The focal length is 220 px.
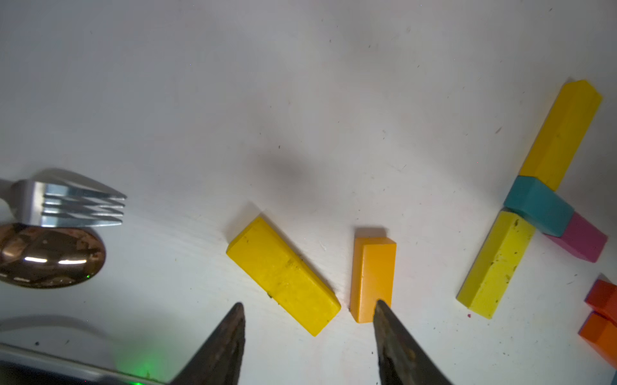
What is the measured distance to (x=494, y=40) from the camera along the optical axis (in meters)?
0.18

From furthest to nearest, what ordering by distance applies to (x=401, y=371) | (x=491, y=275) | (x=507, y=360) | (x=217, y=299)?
(x=507, y=360), (x=491, y=275), (x=217, y=299), (x=401, y=371)

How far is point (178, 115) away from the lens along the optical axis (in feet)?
0.46

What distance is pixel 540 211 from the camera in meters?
0.19

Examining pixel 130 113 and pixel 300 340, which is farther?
pixel 300 340

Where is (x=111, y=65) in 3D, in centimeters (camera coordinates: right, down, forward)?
(-11.8, -6.9, 13.0)

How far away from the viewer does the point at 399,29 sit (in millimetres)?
162

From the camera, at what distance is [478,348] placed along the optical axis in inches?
8.46

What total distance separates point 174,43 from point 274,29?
6.4cm

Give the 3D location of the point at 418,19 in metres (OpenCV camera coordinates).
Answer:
(0.085, -0.121, 0.164)

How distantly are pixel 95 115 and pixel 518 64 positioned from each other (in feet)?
1.06

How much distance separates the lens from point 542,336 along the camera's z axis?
0.758ft

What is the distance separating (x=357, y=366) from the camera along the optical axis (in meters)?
0.19

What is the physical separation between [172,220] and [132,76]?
88mm

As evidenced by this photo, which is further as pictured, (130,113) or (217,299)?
(217,299)

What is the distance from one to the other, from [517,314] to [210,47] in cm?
35.5

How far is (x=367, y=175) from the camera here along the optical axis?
170mm
